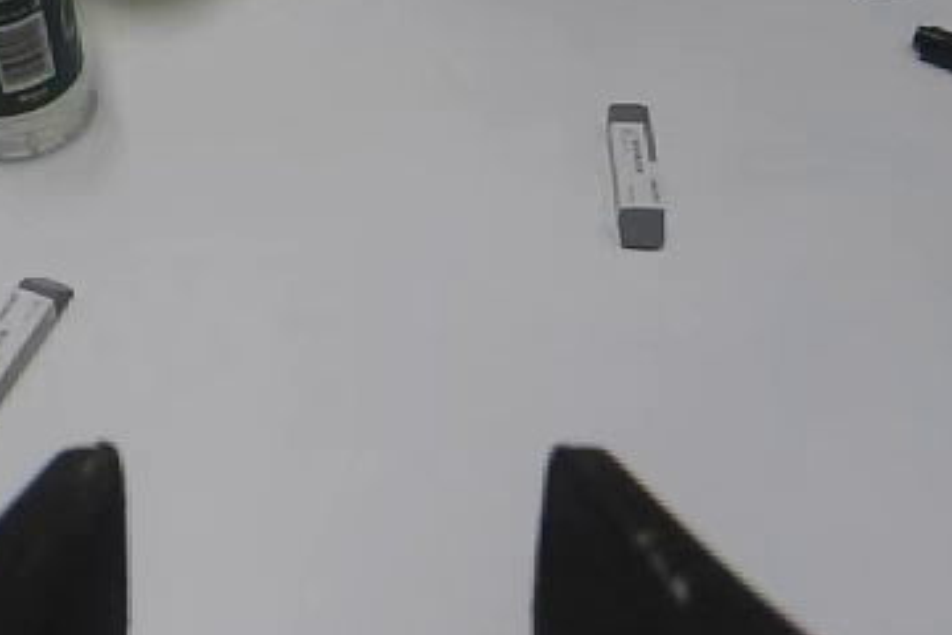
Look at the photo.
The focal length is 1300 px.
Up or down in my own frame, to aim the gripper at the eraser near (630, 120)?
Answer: down
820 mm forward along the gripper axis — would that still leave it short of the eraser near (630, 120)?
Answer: no
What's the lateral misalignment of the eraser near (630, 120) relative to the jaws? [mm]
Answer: right by 122 mm
